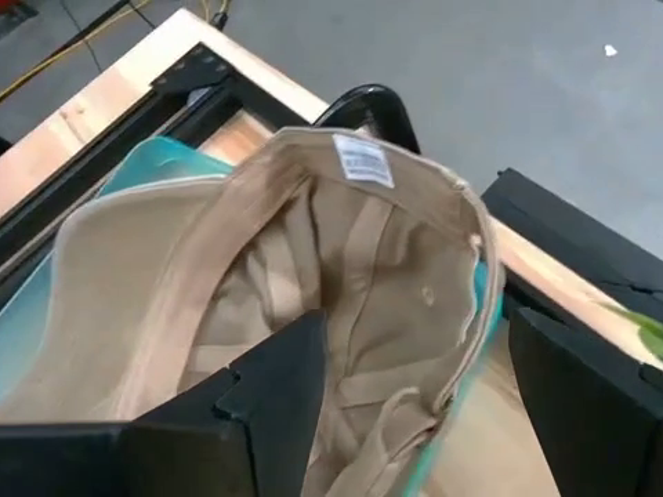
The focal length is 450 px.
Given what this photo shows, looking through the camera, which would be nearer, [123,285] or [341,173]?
[341,173]

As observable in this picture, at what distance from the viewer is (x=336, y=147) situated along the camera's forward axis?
20.5 cm

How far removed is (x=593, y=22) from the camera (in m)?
1.358

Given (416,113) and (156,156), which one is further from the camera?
(416,113)

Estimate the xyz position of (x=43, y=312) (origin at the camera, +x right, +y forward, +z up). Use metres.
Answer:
(-0.175, 0.296, -0.039)

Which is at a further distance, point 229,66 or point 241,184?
point 229,66

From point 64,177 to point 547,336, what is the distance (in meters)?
0.419

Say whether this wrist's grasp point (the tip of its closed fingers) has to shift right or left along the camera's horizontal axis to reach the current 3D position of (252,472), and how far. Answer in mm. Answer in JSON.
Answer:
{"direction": "left", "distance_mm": 34}

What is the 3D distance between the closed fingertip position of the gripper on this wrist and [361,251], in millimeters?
117

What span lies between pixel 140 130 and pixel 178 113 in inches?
1.52

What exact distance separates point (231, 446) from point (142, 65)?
0.495 meters

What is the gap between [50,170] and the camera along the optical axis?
441 millimetres

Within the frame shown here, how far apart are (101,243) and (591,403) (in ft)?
0.852

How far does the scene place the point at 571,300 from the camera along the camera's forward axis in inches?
8.80

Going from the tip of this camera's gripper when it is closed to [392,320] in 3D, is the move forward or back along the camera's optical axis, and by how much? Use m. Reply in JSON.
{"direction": "forward", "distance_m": 0.105}

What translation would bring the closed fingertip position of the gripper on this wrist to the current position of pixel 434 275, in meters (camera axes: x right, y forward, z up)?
(0.022, 0.088, 0.007)

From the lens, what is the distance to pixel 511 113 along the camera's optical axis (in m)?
1.323

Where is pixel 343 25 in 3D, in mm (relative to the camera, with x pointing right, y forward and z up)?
(51, 1798, 893)

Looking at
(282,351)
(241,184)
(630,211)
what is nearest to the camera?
(282,351)

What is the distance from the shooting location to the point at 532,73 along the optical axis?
1.358 m

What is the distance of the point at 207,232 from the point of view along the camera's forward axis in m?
0.244

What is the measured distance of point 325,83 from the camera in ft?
5.510

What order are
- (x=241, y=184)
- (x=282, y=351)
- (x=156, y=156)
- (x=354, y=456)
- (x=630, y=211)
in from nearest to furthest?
(x=282, y=351)
(x=354, y=456)
(x=241, y=184)
(x=156, y=156)
(x=630, y=211)

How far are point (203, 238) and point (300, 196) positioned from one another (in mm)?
55

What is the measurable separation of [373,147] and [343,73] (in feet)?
5.243

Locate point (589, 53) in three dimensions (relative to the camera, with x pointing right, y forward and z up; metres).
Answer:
(0.805, 1.313, 0.613)

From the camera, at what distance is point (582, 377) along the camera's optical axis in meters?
0.071
